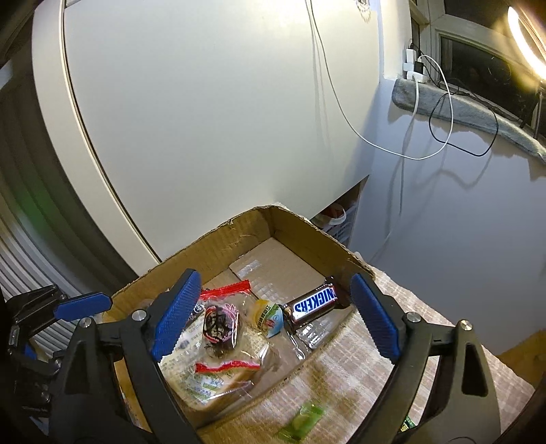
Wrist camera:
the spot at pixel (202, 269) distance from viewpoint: 24.7 cm
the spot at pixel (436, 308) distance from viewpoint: 60.2 cm
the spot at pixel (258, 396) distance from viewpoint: 15.0 cm
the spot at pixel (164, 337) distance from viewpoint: 6.4 cm
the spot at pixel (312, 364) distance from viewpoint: 17.4 cm
